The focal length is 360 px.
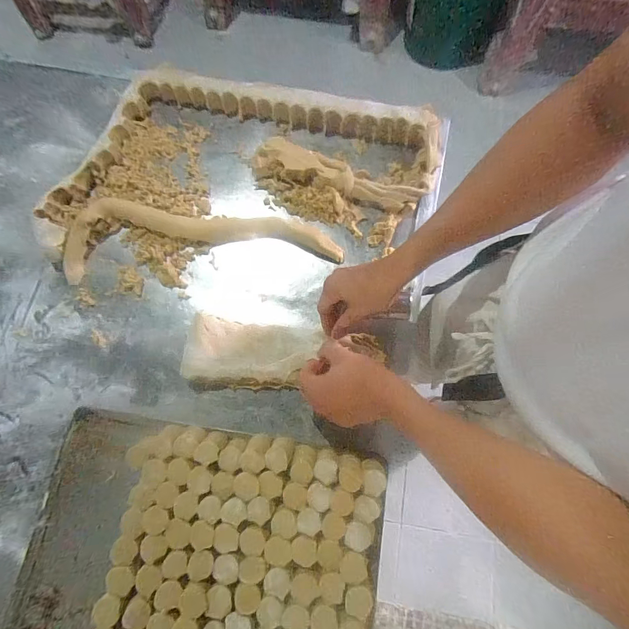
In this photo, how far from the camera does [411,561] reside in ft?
3.765

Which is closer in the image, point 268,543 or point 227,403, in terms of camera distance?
point 268,543

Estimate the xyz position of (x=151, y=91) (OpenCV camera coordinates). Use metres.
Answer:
(-0.300, -0.409, 0.667)

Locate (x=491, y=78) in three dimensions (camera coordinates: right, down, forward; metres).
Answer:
(0.787, -1.048, 1.615)

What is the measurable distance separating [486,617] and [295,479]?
1091 mm

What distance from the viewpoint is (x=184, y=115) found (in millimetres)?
693

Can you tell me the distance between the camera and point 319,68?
193.3 centimetres

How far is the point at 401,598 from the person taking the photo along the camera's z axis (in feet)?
3.632

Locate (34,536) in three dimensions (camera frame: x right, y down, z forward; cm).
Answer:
(-36.8, 29.1, 47.7)

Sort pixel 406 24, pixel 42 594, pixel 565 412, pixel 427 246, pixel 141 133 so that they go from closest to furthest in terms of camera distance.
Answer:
pixel 565 412 → pixel 427 246 → pixel 42 594 → pixel 141 133 → pixel 406 24

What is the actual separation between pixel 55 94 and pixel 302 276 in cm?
61.3

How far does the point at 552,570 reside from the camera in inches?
10.91

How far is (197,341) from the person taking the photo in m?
0.528

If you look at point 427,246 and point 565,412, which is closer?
point 565,412

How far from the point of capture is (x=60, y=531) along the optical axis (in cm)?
47.2

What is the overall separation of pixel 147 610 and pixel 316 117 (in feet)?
2.482

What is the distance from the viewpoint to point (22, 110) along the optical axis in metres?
0.691

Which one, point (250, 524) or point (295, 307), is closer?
point (250, 524)

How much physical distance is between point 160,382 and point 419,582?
1.087m

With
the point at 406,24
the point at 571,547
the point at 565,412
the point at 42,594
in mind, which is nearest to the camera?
the point at 571,547

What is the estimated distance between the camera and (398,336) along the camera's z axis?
55.6 centimetres

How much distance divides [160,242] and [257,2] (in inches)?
70.42

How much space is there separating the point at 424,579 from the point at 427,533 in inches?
5.03
